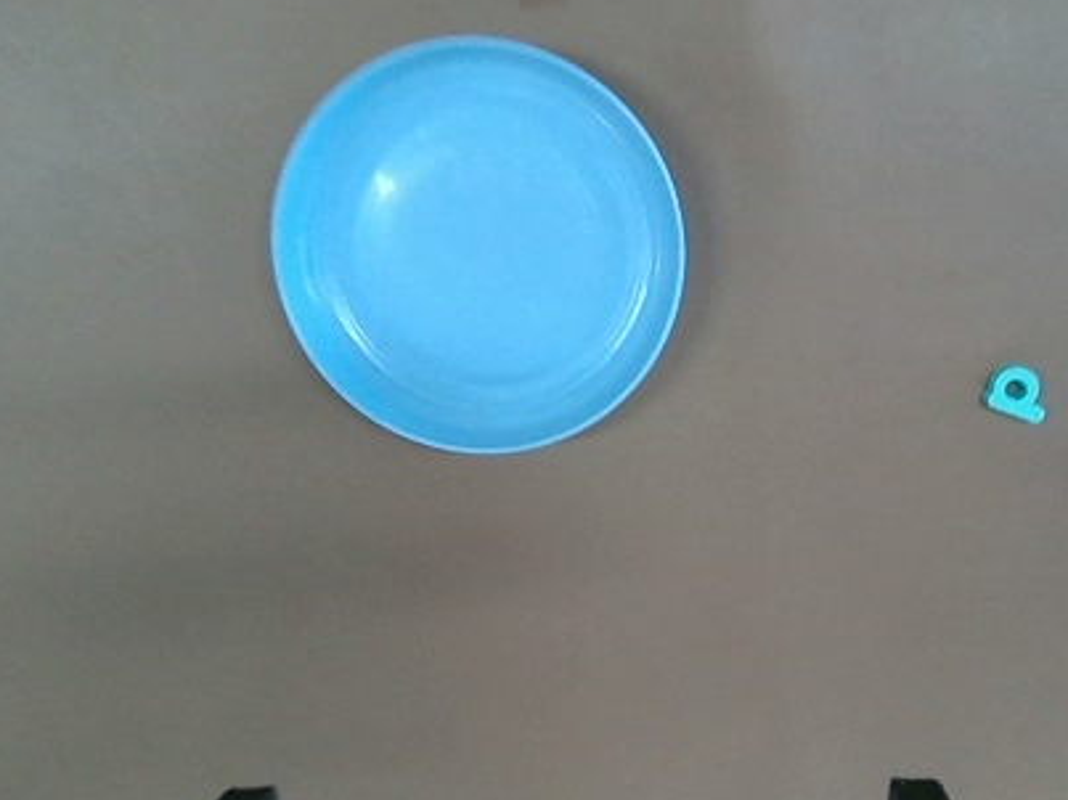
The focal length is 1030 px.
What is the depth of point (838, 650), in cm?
56.8
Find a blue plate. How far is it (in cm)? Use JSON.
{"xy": [475, 247], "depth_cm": 51.0}
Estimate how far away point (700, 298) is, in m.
0.523
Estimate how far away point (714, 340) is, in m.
0.528
